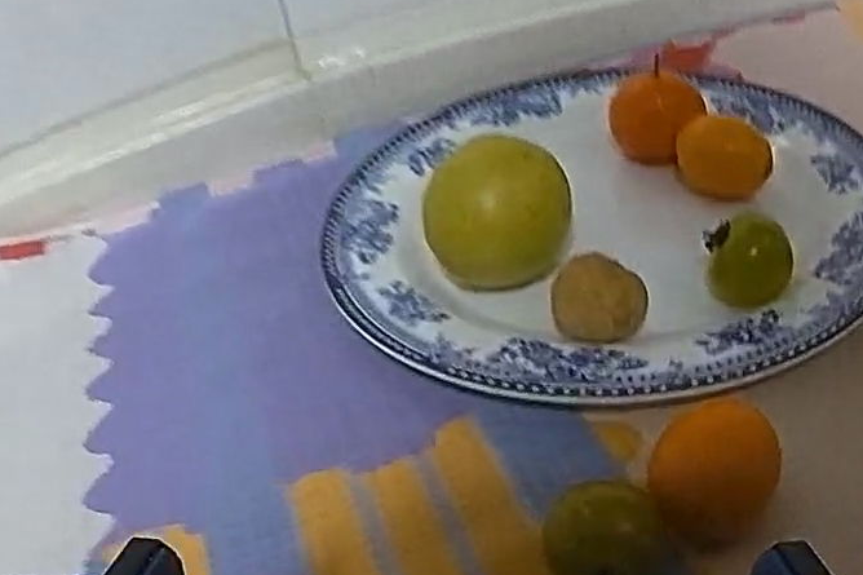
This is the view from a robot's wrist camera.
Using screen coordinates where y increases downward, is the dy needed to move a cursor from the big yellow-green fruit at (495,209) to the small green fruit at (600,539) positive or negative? positive
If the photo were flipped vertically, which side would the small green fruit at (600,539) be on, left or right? right
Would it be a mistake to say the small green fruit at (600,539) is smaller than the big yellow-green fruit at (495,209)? no
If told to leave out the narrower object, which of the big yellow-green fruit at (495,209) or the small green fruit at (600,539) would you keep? the big yellow-green fruit
